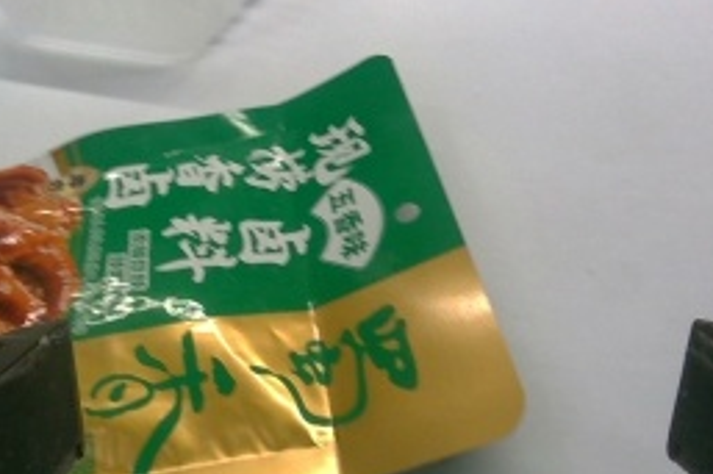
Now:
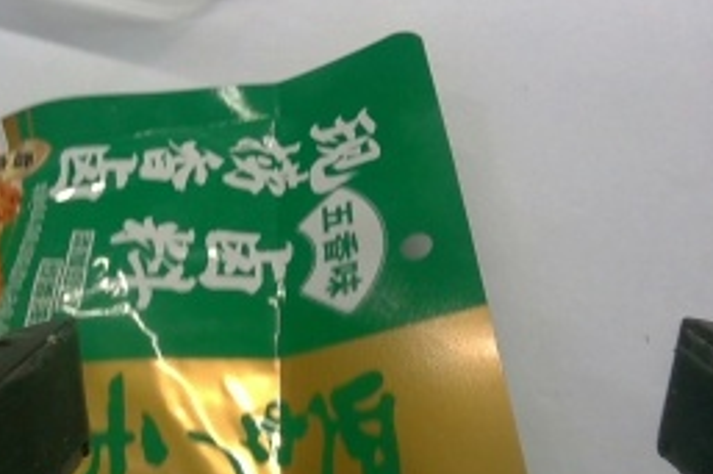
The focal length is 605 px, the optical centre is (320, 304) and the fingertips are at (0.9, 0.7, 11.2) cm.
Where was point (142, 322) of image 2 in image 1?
[199, 293]
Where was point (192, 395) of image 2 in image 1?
[247, 341]
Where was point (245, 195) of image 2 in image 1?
[265, 192]
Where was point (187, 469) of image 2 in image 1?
[252, 395]
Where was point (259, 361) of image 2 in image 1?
[296, 312]
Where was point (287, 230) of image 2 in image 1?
[302, 215]
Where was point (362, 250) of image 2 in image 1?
[365, 222]
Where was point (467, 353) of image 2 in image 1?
[457, 281]
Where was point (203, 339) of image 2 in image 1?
[250, 300]
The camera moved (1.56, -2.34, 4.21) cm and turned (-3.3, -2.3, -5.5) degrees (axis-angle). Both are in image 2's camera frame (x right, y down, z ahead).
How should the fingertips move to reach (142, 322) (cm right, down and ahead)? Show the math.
Same point in image 1: (199, 293)
Lens distortion: small
With the camera's turn undone = (199, 293) rotated by (3.3, 2.3, 5.5) degrees = (227, 248)
Parallax in x = 227 - 142 = 85 px
Pixels from centre = 227 - 320 = -93 px
Depth = (focal length * move right - pixels from centre * move ahead) / parallax = (605 * 1.56 - (-93) * 4.21) / 85 = (943.8 - (-391.53)) / 85 = 1335.33 / 85 = 15.7 cm
Right of the camera = (x - centre x) * depth / focal length = (142 - 320) * 15.7 / 605 = -4.6 cm
Down from the camera = (y - centre y) * depth / focal length = (322 - 304) * 15.7 / 605 = 0.5 cm
Offset = (right, down, depth) - fingertips = (-4.6, 0.5, 15.7) - (0.9, 0.7, 11.2) = (-5.5, -0.2, 4.5) cm
Between the fingers? no
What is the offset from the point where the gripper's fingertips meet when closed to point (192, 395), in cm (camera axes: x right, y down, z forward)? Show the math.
Same point in image 1: (247, 341)
Lens distortion: small
With the camera's turn undone = (247, 341) rotated by (3.3, 2.3, 5.5) degrees = (270, 300)
Parallax in y = 300 - 395 = -95 px
Pixels from centre = 300 - 304 = -4 px
Depth = (focal length * move down - pixels from centre * move ahead) / parallax = (605 * (-2.34) - (-4) * 4.21) / (-95) = (-1415.7 - (-16.84)) / (-95) = -1398.86 / (-95) = 14.7 cm
Right of the camera = (x - centre x) * depth / focal length = (192 - 320) * 14.7 / 605 = -3.1 cm
Down from the camera = (y - centre y) * depth / focal length = (395 - 304) * 14.7 / 605 = 2.2 cm
Offset = (right, down, depth) - fingertips = (-3.1, 2.2, 14.7) - (0.9, 0.7, 11.2) = (-4.0, 1.5, 3.5) cm
Between the fingers? no
